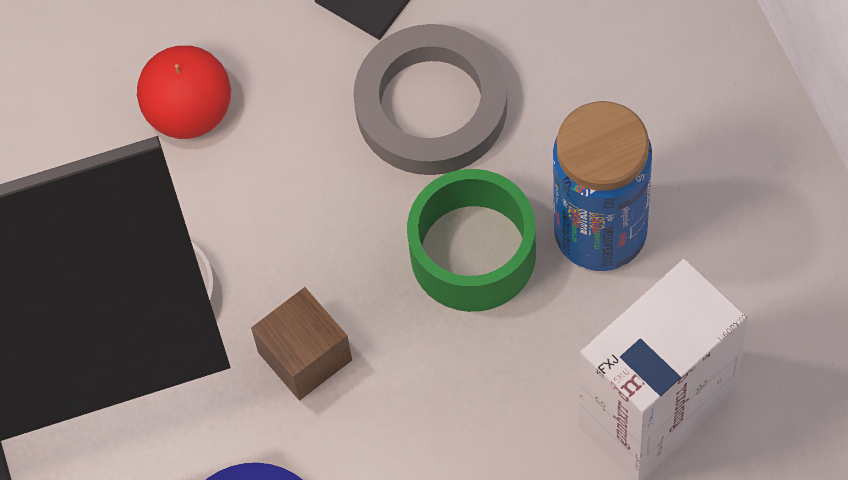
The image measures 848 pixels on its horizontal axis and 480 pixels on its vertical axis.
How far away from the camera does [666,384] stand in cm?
181.8

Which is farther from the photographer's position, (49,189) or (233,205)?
(233,205)

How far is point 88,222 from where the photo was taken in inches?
63.73

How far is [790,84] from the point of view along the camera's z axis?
206.7 cm

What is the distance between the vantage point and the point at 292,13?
2.111 meters

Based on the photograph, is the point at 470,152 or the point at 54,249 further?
the point at 470,152

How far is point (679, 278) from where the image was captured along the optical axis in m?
1.848

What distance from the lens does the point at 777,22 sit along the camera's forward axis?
6.776 feet

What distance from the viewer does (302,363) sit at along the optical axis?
1.943m

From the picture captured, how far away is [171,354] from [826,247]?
19.67 inches

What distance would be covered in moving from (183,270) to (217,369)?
17.3 centimetres

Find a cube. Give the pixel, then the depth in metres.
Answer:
[302, 343], 1.950 metres

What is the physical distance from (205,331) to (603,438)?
0.305 m

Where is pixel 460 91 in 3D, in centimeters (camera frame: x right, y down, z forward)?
(2.7, -11.1, 207.8)

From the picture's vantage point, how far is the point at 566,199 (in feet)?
6.296

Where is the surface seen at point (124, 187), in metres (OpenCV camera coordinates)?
(-0.172, -0.030, 1.593)

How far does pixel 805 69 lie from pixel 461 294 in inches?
12.20

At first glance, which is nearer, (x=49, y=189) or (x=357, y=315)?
(x=49, y=189)
